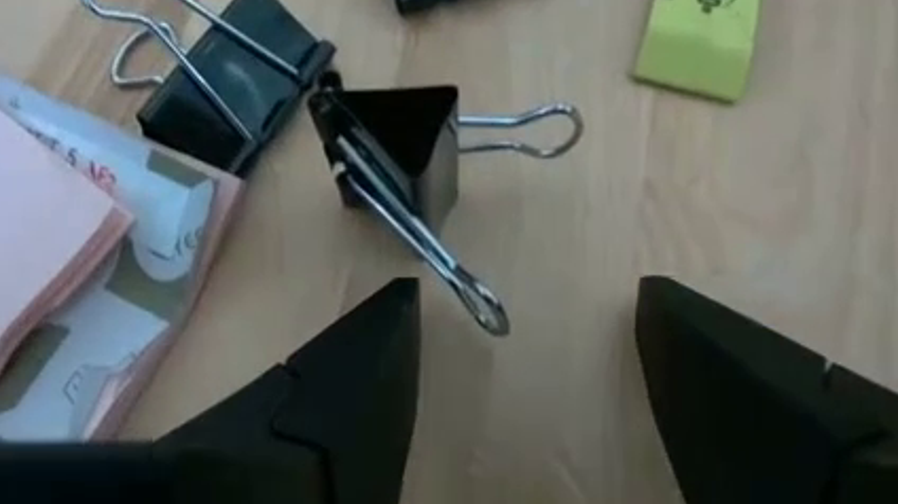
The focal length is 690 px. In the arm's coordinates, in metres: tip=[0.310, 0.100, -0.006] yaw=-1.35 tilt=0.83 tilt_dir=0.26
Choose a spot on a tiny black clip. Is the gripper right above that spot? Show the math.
Tiny black clip: pixel (384, 128)
Where the gripper would land: (525, 313)
Gap right in the image ≈ -0.021 m
Gap up in the image ≈ 0.018 m
Image right, in the arm's axes = (cos(yaw), sin(yaw)) = (cos(-1.35), sin(-1.35)) = (0.219, -0.976)
Image up, in the arm's axes = (-sin(yaw), cos(yaw)) = (0.976, 0.219)
Move = gap right × image right + gap up × image up = -0.021 × (0.219, -0.976) + 0.018 × (0.976, 0.219) = (0.013, 0.024) m
New position = tip + move = (0.310, 0.100) + (0.013, 0.024) = (0.323, 0.124) m
Distance to move = √(0.013² + 0.024²) = 0.027 m
Lined up (within 0.02 m)? 0.027 ≥ 0.02, so no
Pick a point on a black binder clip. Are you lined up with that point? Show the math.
Black binder clip: pixel (214, 113)
Where the gripper would land: (525, 313)
Gap right in the image ≈ -0.052 m
Gap up in the image ≈ 0.032 m
Image right, in the arm's axes = (cos(yaw), sin(yaw)) = (cos(-1.35), sin(-1.35)) = (0.219, -0.976)
Image up, in the arm's axes = (-sin(yaw), cos(yaw)) = (0.976, 0.219)
Move = gap right × image right + gap up × image up = -0.052 × (0.219, -0.976) + 0.032 × (0.976, 0.219) = (0.020, 0.058) m
New position = tip + move = (0.310, 0.100) + (0.020, 0.058) = (0.330, 0.158) m
Distance to move = √(0.020² + 0.058²) = 0.061 m
Lined up (within 0.02 m)? 0.061 ≥ 0.02, so no
